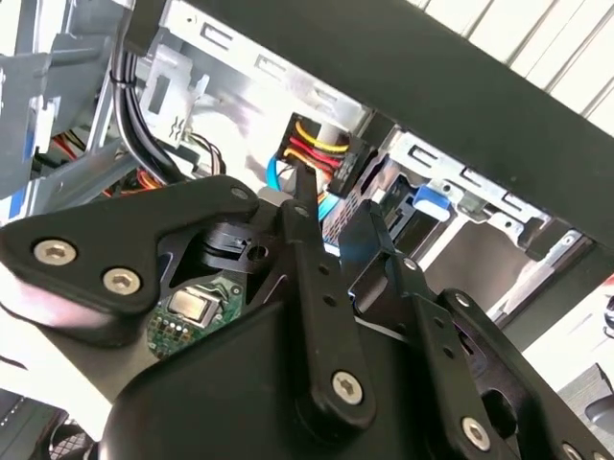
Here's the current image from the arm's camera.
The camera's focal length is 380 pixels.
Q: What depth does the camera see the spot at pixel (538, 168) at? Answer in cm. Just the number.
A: 14.7
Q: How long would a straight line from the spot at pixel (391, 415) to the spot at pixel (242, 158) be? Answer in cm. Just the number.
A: 28.9
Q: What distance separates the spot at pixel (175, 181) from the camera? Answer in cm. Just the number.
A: 24.3
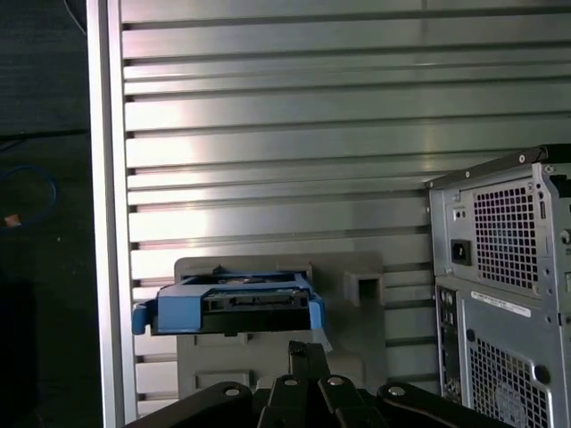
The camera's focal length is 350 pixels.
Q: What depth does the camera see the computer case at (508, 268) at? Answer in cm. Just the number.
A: 27.1
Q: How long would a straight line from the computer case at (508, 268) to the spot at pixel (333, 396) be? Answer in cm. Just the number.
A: 23.2
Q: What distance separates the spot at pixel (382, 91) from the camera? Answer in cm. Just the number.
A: 38.4
